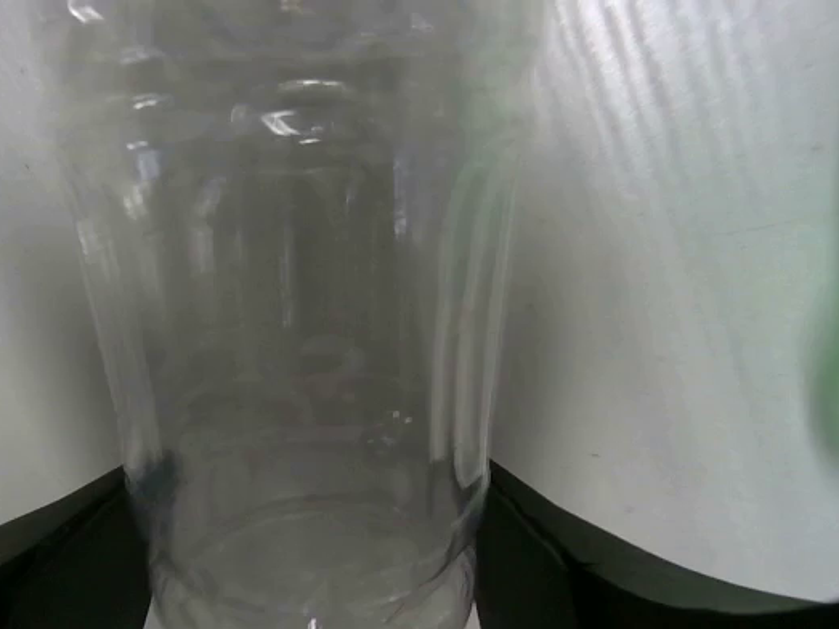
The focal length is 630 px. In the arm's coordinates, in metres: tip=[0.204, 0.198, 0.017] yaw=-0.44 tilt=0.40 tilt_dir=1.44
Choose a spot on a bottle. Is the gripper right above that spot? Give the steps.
Bottle: at (289, 167)
Going straight down, the gripper lands at: (315, 464)
Error right in the picture ≈ -0.004 m
Error up in the picture ≈ 0.068 m
Picture right, in the arm's axes = (cos(yaw), sin(yaw)) = (cos(-0.44), sin(-0.44)) = (0.905, -0.426)
Picture up, in the arm's axes = (-sin(yaw), cos(yaw)) = (0.426, 0.905)
Move = error right × picture right + error up × picture up = -0.004 × (0.905, -0.426) + 0.068 × (0.426, 0.905) = (0.025, 0.063) m
Goal = tip + move = (0.204, 0.198) + (0.025, 0.063) = (0.229, 0.261) m
Distance to move = √(0.025² + 0.063²) = 0.068 m
Lined up (within 0.02 m)? 0.068 ≥ 0.02, so no
